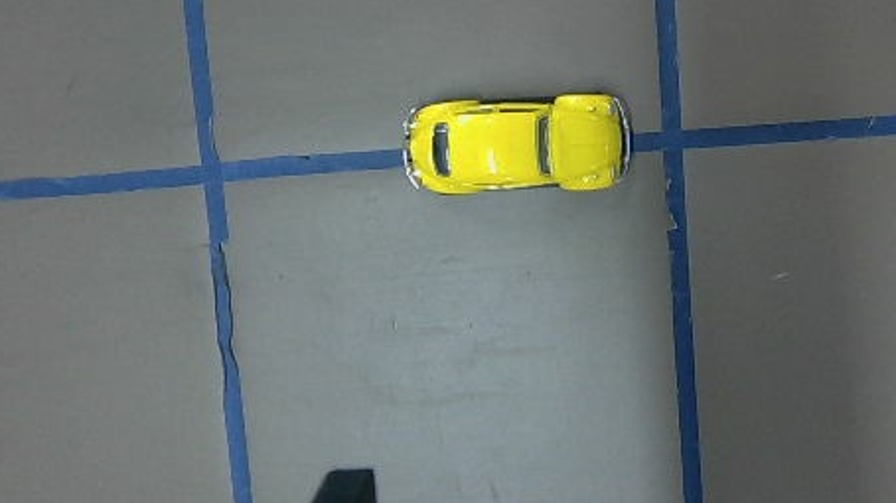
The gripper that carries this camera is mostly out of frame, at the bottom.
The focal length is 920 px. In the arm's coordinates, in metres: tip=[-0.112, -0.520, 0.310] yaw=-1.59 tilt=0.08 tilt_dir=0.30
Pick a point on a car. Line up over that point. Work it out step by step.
Car: pixel (565, 141)
Spot straight below the gripper: (623, 252)
Gap right in the image ≈ -0.027 m
Gap up in the image ≈ 0.059 m
Image right, in the arm's axes = (cos(yaw), sin(yaw)) = (cos(-1.59), sin(-1.59)) = (-0.019, -1.000)
Image up, in the arm's axes = (-sin(yaw), cos(yaw)) = (1.000, -0.019)
Move = gap right × image right + gap up × image up = -0.027 × (-0.019, -1.000) + 0.059 × (1.000, -0.019) = (0.060, 0.026) m
New position = tip + move = (-0.112, -0.520) + (0.060, 0.026) = (-0.052, -0.494) m
Length of the move = √(0.060² + 0.026²) = 0.065 m
Already lined up (within 0.02 m)? 0.065 ≥ 0.02, so no
